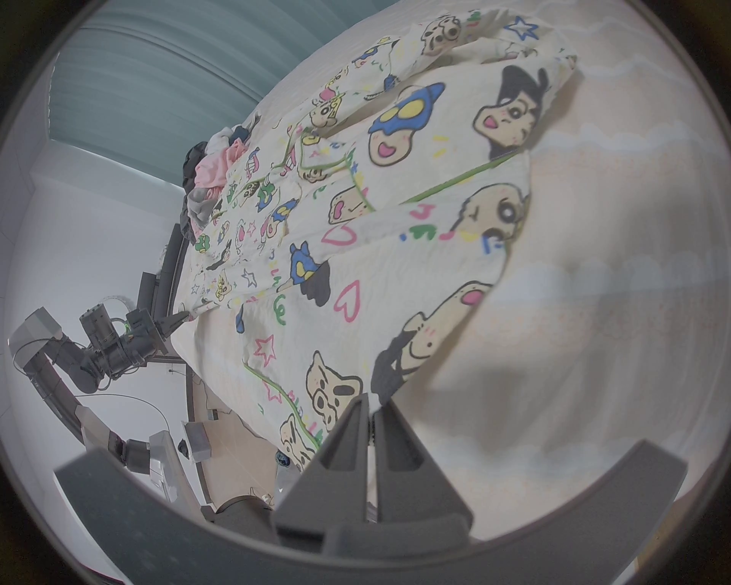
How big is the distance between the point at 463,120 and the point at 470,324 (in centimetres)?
9.7

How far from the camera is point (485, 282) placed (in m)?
0.07

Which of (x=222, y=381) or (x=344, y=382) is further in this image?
(x=222, y=381)

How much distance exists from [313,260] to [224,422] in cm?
180.8

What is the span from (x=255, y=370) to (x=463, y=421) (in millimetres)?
165

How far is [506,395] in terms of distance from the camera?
6.2cm

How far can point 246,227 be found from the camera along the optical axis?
0.773ft

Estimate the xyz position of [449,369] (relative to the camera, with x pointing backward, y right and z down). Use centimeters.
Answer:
(-7.6, 3.6, 3.2)

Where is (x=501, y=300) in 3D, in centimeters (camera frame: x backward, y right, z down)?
(-6.9, 5.4, 0.3)

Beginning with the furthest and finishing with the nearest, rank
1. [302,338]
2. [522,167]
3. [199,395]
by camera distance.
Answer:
[199,395] > [302,338] > [522,167]

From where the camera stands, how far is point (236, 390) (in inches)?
7.89

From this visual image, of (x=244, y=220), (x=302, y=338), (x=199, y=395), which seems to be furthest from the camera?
(x=199, y=395)

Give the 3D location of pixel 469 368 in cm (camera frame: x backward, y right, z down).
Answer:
(-7.2, 4.2, 3.0)

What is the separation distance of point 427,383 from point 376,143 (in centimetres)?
13.0

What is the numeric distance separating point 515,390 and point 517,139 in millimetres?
114

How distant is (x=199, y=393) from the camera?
62.16 inches

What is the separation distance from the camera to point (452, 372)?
0.247 feet

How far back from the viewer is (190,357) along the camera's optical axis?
398 mm

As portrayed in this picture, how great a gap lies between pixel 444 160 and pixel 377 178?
0.128 ft

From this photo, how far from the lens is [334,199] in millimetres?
130

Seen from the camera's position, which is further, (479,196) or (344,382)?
(344,382)

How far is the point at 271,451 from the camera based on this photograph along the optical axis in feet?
2.65

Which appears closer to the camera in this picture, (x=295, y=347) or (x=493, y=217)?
(x=493, y=217)
